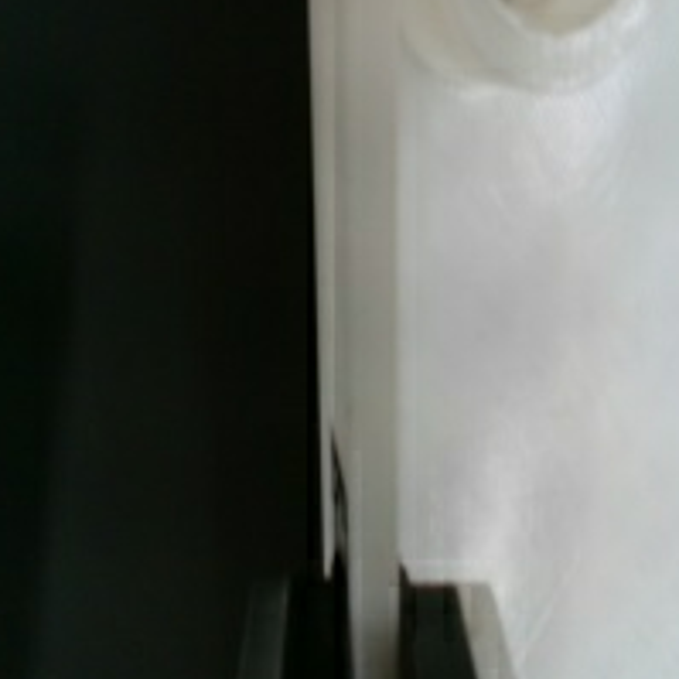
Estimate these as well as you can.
3D distance between pixel (240, 377) and pixel (114, 336):
0.028 meters
camera range to pixel (192, 438):
0.124 meters
pixel (56, 226) depth estimate:
0.116 meters
depth reading for pixel (162, 670):
0.131 meters
range pixel (192, 438) to pixel (56, 226):
0.039 meters
